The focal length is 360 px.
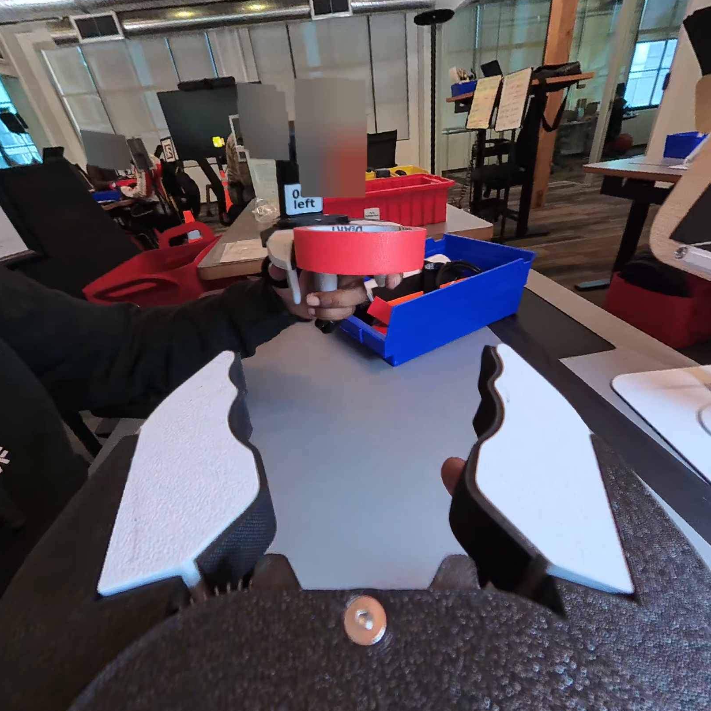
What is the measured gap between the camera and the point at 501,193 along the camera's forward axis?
4.107 m

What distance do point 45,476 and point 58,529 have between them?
0.401 metres

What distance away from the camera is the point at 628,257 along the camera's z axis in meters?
2.203

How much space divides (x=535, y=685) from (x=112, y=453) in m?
0.089

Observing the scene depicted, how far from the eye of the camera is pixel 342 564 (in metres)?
0.281

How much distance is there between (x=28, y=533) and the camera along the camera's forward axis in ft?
1.071

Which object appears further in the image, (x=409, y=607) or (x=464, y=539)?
(x=464, y=539)

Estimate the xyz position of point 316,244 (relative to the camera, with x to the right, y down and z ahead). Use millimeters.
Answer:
(-24, -70, 229)

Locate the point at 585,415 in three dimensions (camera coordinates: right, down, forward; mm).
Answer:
(259, 68, 387)

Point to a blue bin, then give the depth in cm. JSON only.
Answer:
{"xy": [446, 305], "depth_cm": 50.4}

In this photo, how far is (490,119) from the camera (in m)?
2.673

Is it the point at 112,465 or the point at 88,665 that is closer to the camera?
the point at 88,665

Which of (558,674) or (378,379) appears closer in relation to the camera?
(558,674)

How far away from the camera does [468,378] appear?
0.470 meters

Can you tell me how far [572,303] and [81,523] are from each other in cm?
71.4

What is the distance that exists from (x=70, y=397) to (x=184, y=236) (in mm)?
1471

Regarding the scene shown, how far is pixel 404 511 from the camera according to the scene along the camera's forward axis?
31.5 cm

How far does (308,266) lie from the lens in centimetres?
23.9
